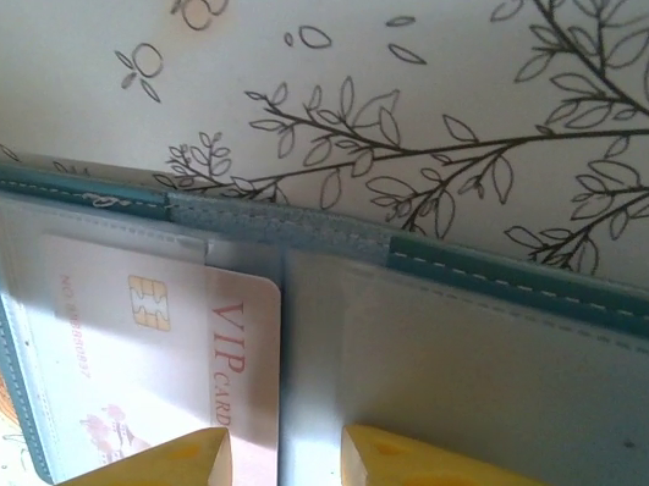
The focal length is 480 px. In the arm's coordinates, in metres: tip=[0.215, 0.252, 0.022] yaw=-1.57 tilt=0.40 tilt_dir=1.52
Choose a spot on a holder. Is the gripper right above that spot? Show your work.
Holder: pixel (473, 340)
Going straight down, the gripper lands at: (293, 434)
Error right in the image ≈ 0.030 m
Error up in the image ≈ 0.029 m
Image right, in the arm's axes = (cos(yaw), sin(yaw)) = (cos(-1.57), sin(-1.57)) = (0.001, -1.000)
Image up, in the arm's axes = (-sin(yaw), cos(yaw)) = (1.000, 0.001)
Move = error right × image right + error up × image up = 0.030 × (0.001, -1.000) + 0.029 × (1.000, 0.001) = (0.029, -0.030) m
Goal = tip + move = (0.215, 0.252) + (0.029, -0.030) = (0.244, 0.222) m
Length of the move = √(0.029² + (-0.030)²) = 0.042 m
Lined up (within 0.02 m)? 0.042 ≥ 0.02, so no
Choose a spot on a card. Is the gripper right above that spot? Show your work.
Card: pixel (168, 340)
Going straight down, the gripper lands at: (293, 434)
Error right in the image ≈ -0.027 m
Error up in the image ≈ 0.017 m
Image right, in the arm's axes = (cos(yaw), sin(yaw)) = (cos(-1.57), sin(-1.57)) = (0.001, -1.000)
Image up, in the arm's axes = (-sin(yaw), cos(yaw)) = (1.000, 0.001)
Move = error right × image right + error up × image up = -0.027 × (0.001, -1.000) + 0.017 × (1.000, 0.001) = (0.017, 0.027) m
Goal = tip + move = (0.215, 0.252) + (0.017, 0.027) = (0.232, 0.279) m
Length of the move = √(0.017² + 0.027²) = 0.032 m
Lined up (within 0.02 m)? 0.032 ≥ 0.02, so no
